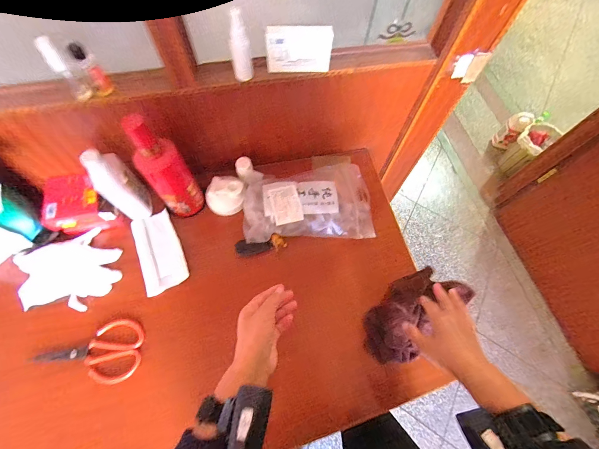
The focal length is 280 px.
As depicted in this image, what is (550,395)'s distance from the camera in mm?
1140

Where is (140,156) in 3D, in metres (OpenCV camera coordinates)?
(-0.269, -0.115, 0.470)

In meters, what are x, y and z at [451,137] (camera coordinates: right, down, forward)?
(0.912, -0.523, 1.659)

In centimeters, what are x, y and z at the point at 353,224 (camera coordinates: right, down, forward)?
(12.1, 0.0, 62.3)

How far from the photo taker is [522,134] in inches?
54.63

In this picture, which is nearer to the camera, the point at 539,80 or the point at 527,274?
the point at 527,274

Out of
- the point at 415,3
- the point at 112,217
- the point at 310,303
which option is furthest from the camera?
the point at 310,303

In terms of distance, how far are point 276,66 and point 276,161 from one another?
24.4cm

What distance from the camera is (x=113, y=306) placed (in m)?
0.538

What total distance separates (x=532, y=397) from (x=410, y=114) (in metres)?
1.318

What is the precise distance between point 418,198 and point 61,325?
1517 mm

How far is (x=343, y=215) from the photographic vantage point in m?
0.623

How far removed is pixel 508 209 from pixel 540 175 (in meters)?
0.238

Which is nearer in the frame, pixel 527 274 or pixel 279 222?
pixel 279 222

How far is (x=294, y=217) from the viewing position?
579 mm

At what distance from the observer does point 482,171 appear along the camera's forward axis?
155.0 centimetres

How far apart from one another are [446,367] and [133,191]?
0.623 metres

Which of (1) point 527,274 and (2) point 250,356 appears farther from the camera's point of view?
(1) point 527,274

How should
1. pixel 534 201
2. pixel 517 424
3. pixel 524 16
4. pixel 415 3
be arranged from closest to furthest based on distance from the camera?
pixel 517 424, pixel 415 3, pixel 534 201, pixel 524 16

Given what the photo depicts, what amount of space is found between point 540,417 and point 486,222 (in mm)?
1352

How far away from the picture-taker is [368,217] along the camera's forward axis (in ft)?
2.062

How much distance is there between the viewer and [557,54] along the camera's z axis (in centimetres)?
185.3

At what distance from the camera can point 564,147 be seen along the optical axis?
1077mm
